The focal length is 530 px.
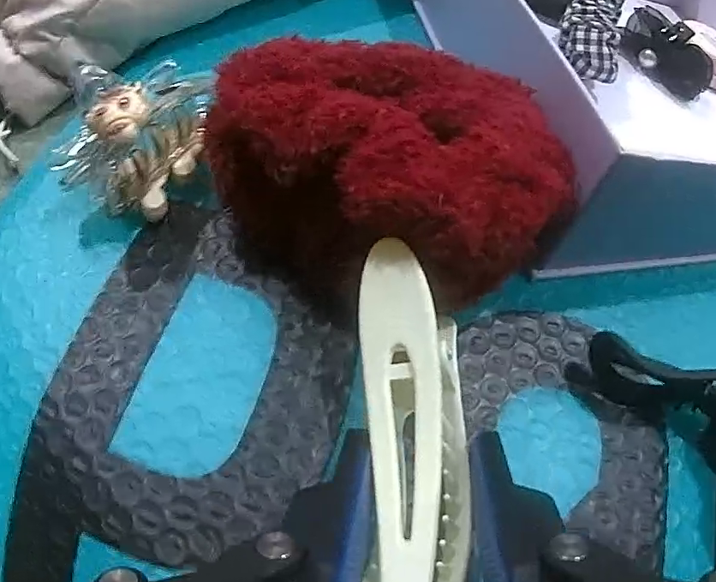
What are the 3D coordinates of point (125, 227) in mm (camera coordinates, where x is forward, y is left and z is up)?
(160, 76, 21)

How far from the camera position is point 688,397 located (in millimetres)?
136

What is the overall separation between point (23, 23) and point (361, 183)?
7.12 inches

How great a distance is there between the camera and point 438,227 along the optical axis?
0.372 feet

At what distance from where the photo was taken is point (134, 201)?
0.154 meters

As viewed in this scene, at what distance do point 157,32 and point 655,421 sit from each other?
0.243m

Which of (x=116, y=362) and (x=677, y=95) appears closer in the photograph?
(x=116, y=362)

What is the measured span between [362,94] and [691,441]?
0.489ft

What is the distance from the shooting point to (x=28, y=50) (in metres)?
0.173

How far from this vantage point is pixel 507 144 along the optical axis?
12.3 cm

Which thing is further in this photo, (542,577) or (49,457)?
(49,457)

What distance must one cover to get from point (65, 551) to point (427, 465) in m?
0.097

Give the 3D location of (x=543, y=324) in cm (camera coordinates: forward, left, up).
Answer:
(15.8, -5.8, -1.0)

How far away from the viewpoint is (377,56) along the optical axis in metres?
0.146

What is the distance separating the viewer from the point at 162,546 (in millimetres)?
113

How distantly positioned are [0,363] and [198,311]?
0.218 feet

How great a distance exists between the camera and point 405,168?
0.115m

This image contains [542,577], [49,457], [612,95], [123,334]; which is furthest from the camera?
[612,95]

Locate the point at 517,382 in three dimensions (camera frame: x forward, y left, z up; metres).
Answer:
(0.146, -0.046, -0.027)

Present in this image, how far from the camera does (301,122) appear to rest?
12.4cm

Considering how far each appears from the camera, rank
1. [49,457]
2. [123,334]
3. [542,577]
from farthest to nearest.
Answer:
[123,334] > [49,457] > [542,577]

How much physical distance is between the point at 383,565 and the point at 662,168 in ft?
0.396
